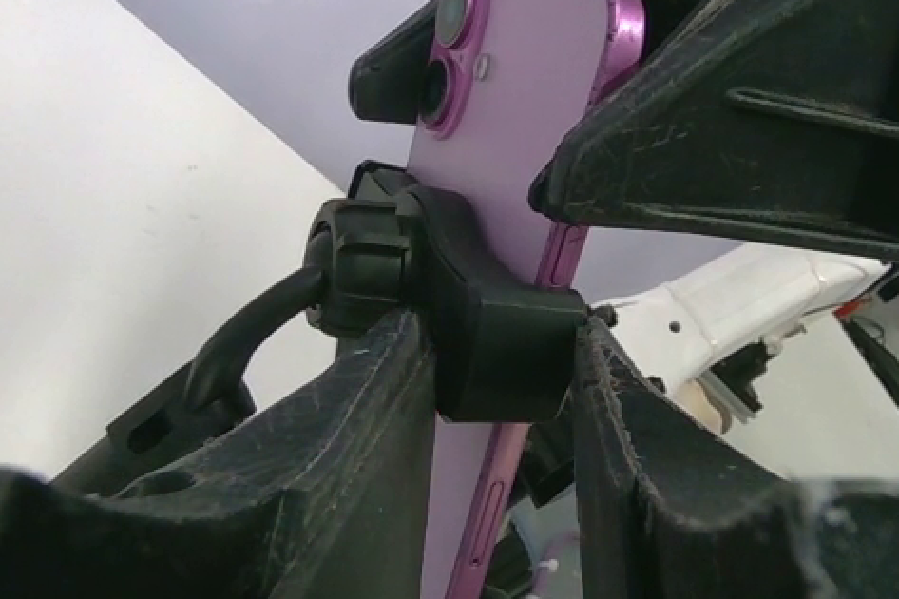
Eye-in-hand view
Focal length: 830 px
| sideways alignment to the purple phone located at (536,25) | Right 0.6 centimetres. |
| fingertips to the purple phone located at (536,25) along approach axis | 5.2 centimetres. |
